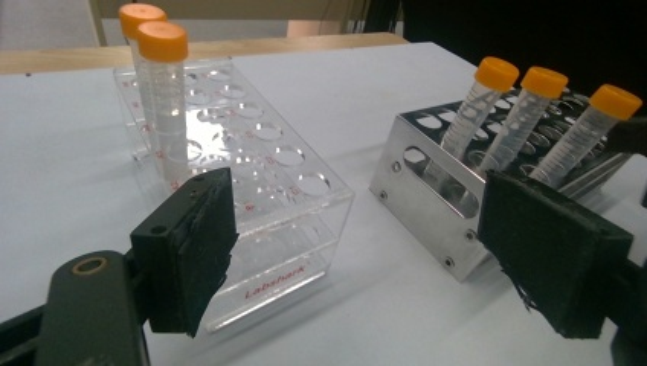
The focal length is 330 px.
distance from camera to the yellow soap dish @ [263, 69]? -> Not in this picture.
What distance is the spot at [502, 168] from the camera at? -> 0.21 m.
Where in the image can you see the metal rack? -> [426, 189]
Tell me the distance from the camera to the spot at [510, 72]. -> 0.18 m.
